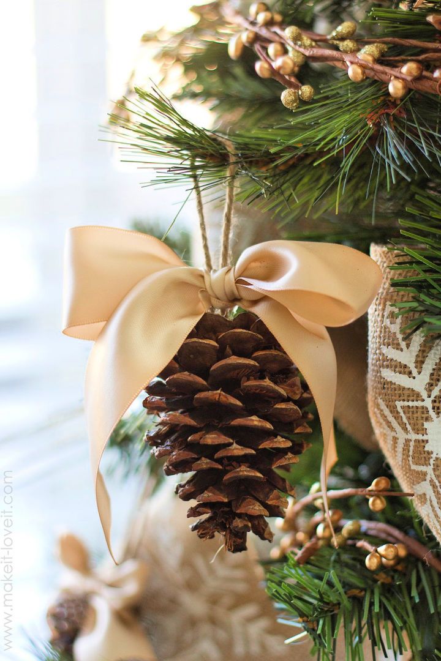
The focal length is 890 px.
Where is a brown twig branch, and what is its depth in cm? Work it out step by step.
Location: (336, 495)
Opposite edges: (288, 508), (412, 494)
Apparent size = sqrt((412 - 288)^2 + (508 - 494)^2) = 125 px
Real size ≈ 6.1 cm
Depth = focal length * real size / apparent size = 890 * 6.1 / 125 = 43.4 cm
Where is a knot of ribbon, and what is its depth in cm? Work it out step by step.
Location: (177, 297)
Opposite edges: (66, 332), (373, 297)
Apparent size = sqrt((373 - 66)^2 + (332 - 297)^2) = 309 px
Real size ≈ 12.4 cm
Depth = focal length * real size / apparent size = 890 * 12.4 / 309 = 35.7 cm
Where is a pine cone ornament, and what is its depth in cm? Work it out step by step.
Location: (231, 425)
Opposite edges: (225, 318), (234, 552)
Apparent size = sqrt((234 - 225)^2 + (552 - 318)^2) = 234 px
Real size ≈ 9.4 cm
Depth = focal length * real size / apparent size = 890 * 9.4 / 234 = 35.8 cm
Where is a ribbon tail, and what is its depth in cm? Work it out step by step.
Location: (136, 358)
Opposite edges: (108, 548), (174, 269)
Apparent size = sqrt((174 - 108)^2 + (548 - 269)^2) = 287 px
Real size ≈ 11.4 cm
Depth = focal length * real size / apparent size = 890 * 11.4 / 287 = 35.4 cm
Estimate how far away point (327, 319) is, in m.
0.357
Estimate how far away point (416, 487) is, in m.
0.372
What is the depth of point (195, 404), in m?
0.349
